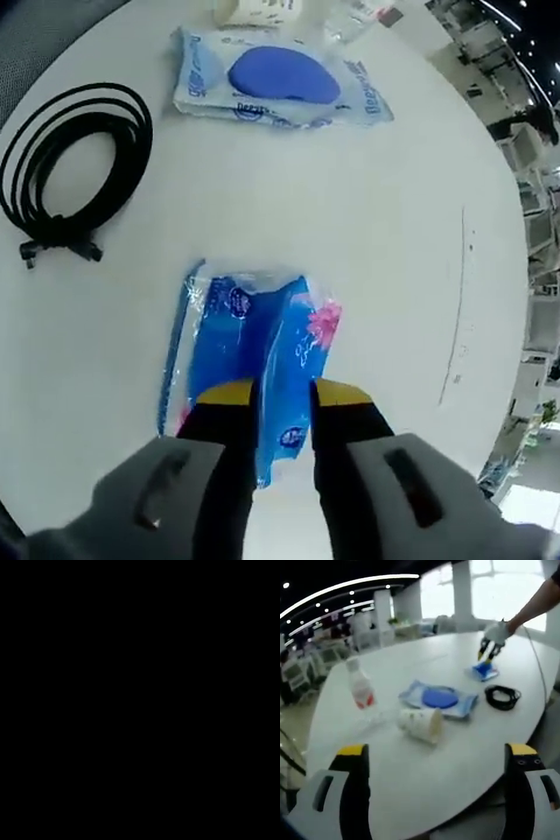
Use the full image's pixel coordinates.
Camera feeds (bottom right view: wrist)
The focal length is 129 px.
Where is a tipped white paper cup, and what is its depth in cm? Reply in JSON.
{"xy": [421, 724], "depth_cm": 23.2}
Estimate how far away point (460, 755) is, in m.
0.227
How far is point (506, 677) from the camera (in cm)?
47.5
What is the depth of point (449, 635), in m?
1.357
